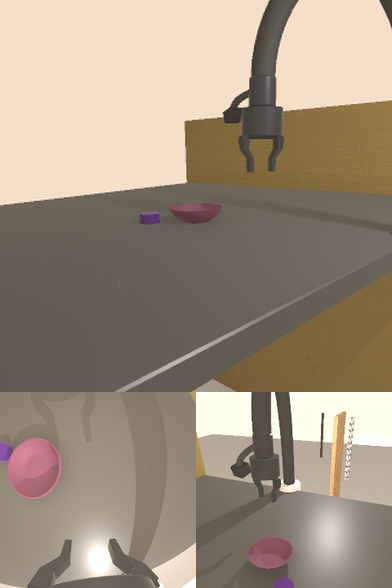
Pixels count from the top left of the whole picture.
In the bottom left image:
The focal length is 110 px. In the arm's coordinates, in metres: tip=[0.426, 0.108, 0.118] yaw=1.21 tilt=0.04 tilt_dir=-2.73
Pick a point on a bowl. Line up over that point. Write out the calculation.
Bowl: pixel (34, 468)
Going straight down, the gripper lands at: (87, 513)
Offset right in the picture ~ -0.097 m
Offset up in the picture ~ 0.087 m
Picture right, in the arm's axes = (cos(yaw), sin(yaw)) = (cos(1.21), sin(1.21)) = (0.353, 0.936)
Picture up, in the arm's axes = (-sin(yaw), cos(yaw)) = (-0.936, 0.353)
Move = offset right * picture right + offset up * picture up = -0.097 * (0.353, 0.936) + 0.087 * (-0.936, 0.353) = (-0.116, -0.060) m
New position = tip + move = (0.426, 0.108) + (-0.116, -0.060) = (0.310, 0.048) m
Length of the move = sqrt((-0.116)**2 + (-0.060)**2) = 0.131 m
Lined up already (within 0.02 m)? 0.131 >= 0.02, so no
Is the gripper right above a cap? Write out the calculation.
Cap: pixel (3, 452)
Going straight down, the gripper lands at: (87, 513)
Offset right in the picture ~ -0.163 m
Offset up in the picture ~ 0.129 m
Picture right, in the arm's axes = (cos(yaw), sin(yaw)) = (cos(1.21), sin(1.21)) = (0.353, 0.936)
Picture up, in the arm's axes = (-sin(yaw), cos(yaw)) = (-0.936, 0.353)
Move = offset right * picture right + offset up * picture up = -0.163 * (0.353, 0.936) + 0.129 * (-0.936, 0.353) = (-0.178, -0.107) m
New position = tip + move = (0.426, 0.108) + (-0.178, -0.107) = (0.248, 0.001) m
Length of the move = sqrt((-0.178)**2 + (-0.107)**2) = 0.208 m
Lined up (within 0.02 m)? 0.208 >= 0.02, so no
